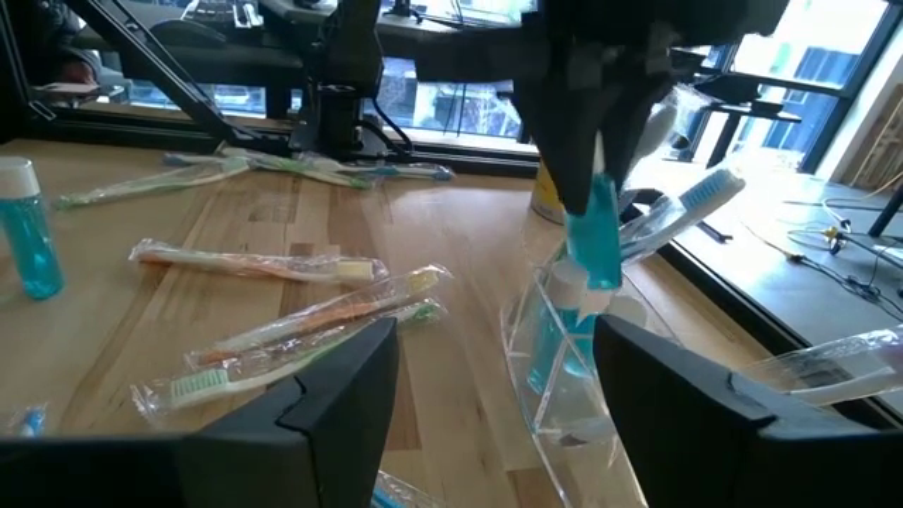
Which direction should the white cap at x=20, y=188 be nudged, right or left, to bring it sideways toward the toothbrush at x=336, y=312 in the picture?
a: right b: left
-> a
If a person described the white cap at x=20, y=188 as being to the left of the toothbrush at x=336, y=312 here, did they get it right?
a: no b: yes
-> b
